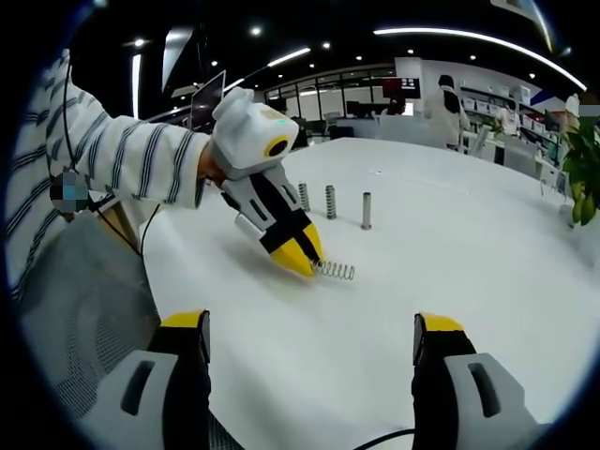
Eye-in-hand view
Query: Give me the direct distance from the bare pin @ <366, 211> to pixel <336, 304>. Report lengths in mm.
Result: 150mm
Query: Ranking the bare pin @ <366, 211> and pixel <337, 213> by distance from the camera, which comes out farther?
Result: Pixel <337, 213>
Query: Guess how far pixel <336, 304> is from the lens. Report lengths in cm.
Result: 19.8cm
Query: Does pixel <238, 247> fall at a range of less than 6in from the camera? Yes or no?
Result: No
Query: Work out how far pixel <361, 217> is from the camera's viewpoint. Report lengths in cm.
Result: 33.6cm
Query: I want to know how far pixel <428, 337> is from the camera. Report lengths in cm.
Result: 6.1cm
